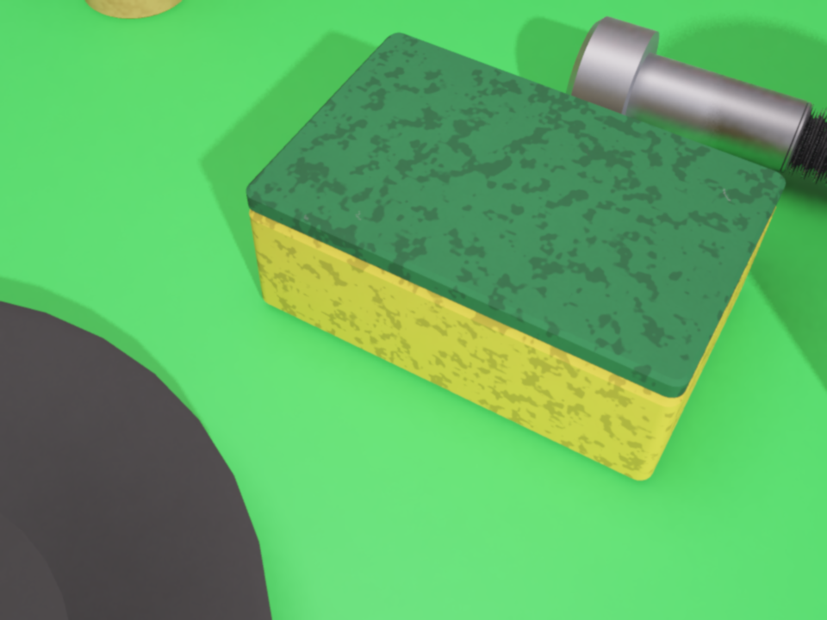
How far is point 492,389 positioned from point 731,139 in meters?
0.10

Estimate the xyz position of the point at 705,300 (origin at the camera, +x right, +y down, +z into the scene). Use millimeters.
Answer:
(58, -2, 206)

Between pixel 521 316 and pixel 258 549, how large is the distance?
6.7cm

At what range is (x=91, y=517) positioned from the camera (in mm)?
208

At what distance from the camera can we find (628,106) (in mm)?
276

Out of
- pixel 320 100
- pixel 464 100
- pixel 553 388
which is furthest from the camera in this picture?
pixel 320 100

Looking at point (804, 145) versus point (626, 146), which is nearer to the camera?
point (626, 146)

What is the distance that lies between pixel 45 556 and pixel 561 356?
0.364 ft

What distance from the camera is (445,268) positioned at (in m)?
0.21

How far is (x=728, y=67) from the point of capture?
0.31 meters

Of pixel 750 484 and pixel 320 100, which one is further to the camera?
pixel 320 100

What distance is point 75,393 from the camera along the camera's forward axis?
218 millimetres

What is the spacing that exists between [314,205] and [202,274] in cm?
5.2

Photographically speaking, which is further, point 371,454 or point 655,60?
point 655,60

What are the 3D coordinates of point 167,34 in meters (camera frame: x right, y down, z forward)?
(-0.075, -0.085, 0.317)

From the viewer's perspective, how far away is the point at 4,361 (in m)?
0.22

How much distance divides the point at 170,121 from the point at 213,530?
138 millimetres

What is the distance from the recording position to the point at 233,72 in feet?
1.01

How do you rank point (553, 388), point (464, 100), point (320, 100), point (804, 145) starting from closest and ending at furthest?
point (553, 388)
point (464, 100)
point (804, 145)
point (320, 100)

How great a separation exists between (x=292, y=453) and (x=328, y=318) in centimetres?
3.3

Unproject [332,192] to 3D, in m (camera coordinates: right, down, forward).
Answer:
(-0.017, -0.025, 0.223)

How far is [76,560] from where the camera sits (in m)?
0.20

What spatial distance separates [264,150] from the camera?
287mm
